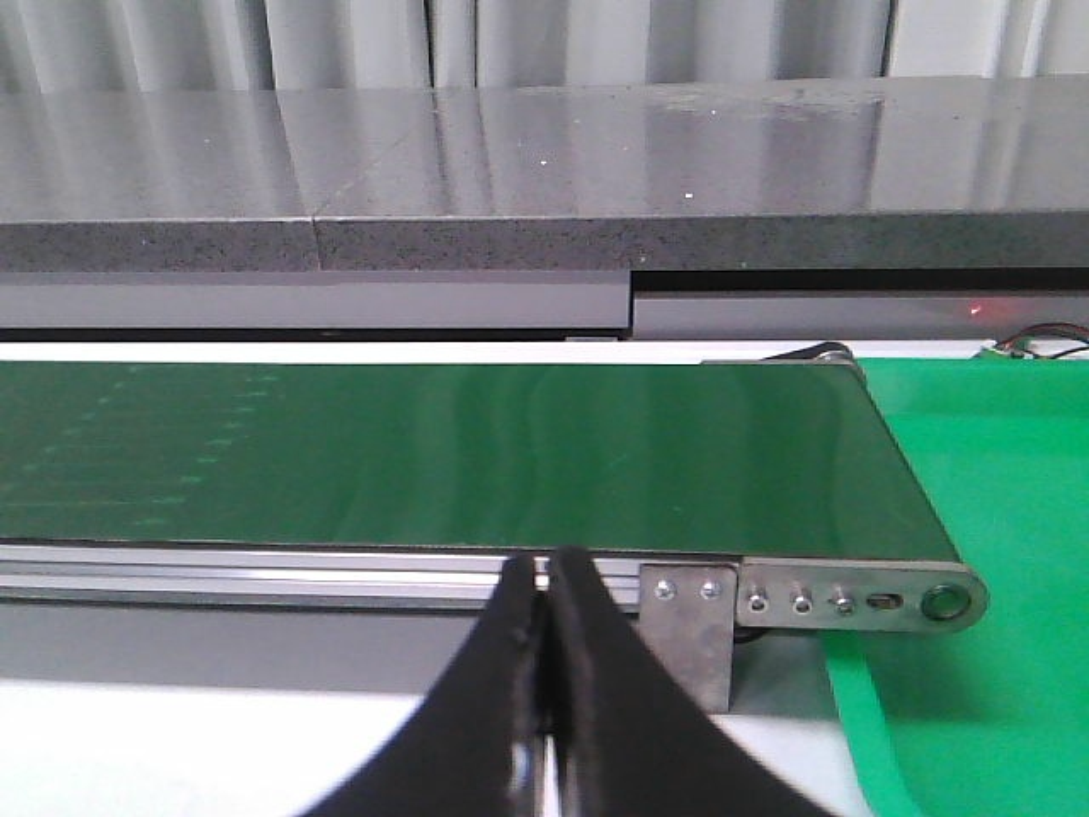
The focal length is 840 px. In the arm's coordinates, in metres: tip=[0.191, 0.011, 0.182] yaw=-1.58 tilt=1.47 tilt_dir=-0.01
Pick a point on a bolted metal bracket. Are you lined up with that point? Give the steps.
Bolted metal bracket: at (686, 603)
Going straight down, the gripper lands: below the image
Error right in the image ~ 0.046 m
Error up in the image ~ 0.140 m
Image right, in the arm's axes = (cos(yaw), sin(yaw)) = (cos(-1.58), sin(-1.58)) = (-0.009, -1.000)
Image up, in the arm's axes = (-sin(yaw), cos(yaw)) = (1.000, -0.009)
Move = error right * image right + error up * image up = 0.046 * (-0.009, -1.000) + 0.140 * (1.000, -0.009) = (0.140, -0.047) m
Target = tip + move = (0.191, 0.011) + (0.140, -0.047) = (0.331, -0.036) m
Length of the move = sqrt(0.140**2 + (-0.047)**2) = 0.148 m
Lined up (within 0.02 m)? 0.148 >= 0.02, so no
